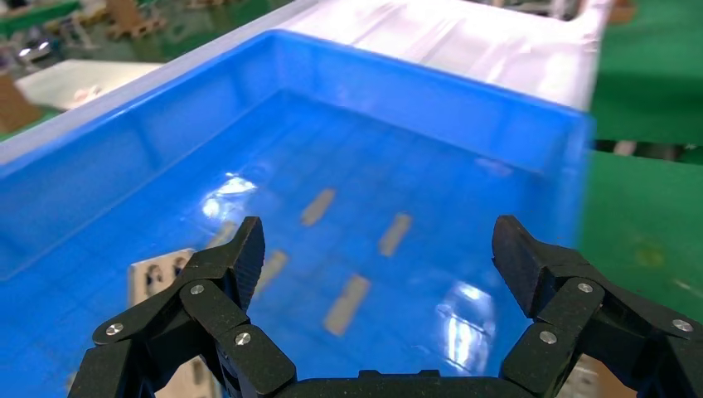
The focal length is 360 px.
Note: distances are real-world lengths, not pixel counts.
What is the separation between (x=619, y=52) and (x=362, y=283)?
4.213 feet

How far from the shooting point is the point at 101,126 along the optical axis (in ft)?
0.94

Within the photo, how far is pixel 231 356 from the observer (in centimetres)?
7.9

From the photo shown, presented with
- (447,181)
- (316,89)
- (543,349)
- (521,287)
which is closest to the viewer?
(543,349)

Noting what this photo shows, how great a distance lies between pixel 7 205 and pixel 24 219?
15 mm

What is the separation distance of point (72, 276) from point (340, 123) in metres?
0.28

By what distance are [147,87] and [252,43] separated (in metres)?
0.16

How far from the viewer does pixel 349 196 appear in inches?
12.89

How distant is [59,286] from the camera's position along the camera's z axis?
0.852 ft

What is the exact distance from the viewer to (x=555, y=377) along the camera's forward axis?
0.238ft

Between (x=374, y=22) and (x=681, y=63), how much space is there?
1.01 meters

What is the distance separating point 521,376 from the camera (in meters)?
0.07

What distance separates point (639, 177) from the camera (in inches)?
28.03

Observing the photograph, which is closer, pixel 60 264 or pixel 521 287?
pixel 521 287

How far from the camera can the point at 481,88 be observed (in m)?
0.34

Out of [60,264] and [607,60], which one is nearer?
[60,264]

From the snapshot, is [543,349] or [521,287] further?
[521,287]

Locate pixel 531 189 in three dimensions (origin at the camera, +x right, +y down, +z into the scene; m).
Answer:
(0.167, -0.013, 0.334)

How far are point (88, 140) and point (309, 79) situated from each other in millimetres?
231

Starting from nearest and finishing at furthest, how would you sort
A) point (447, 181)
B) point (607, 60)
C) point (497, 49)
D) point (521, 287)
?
point (521, 287) → point (447, 181) → point (497, 49) → point (607, 60)

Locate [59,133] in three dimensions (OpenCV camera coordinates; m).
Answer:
(-0.307, -0.073, 0.374)

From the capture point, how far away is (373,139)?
385mm

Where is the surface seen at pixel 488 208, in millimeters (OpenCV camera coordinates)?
(122, 5, 322)
